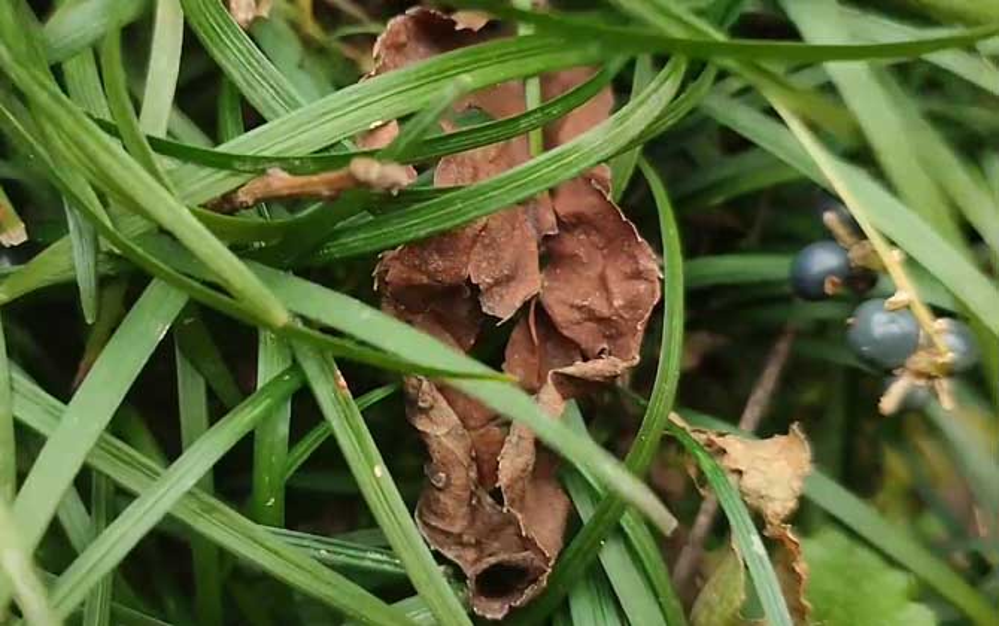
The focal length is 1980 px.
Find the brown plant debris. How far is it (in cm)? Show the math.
Pixel: (544, 340)
Edge pixels: (482, 23), (509, 608)
Size in pixels = sqrt((509 - 482)**2 + (608 - 23)**2) = 586 px
Physical size ~ 6.8 cm
Depth = focal length * physical size / size in pixels = 1980 * 6.8 / 586 = 23.0 cm
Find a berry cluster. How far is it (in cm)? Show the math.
Pixel: (883, 318)
Edge pixels: (817, 242), (949, 403)
Size in pixels = sqrt((949 - 817)**2 + (403 - 242)**2) = 208 px
Physical size ~ 2.5 cm
Depth = focal length * physical size / size in pixels = 1980 * 2.5 / 208 = 23.8 cm
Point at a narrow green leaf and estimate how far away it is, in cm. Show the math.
Pixel: (649, 419)
Edge pixels: (550, 611), (653, 169)
Size in pixels = sqrt((653 - 550)**2 + (611 - 169)**2) = 454 px
Physical size ~ 5.2 cm
Depth = focal length * physical size / size in pixels = 1980 * 5.2 / 454 = 22.7 cm
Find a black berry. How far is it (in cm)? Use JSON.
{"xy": [883, 334], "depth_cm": 23.8}
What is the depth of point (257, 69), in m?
0.225
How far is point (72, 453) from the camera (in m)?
0.209
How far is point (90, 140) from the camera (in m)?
0.207
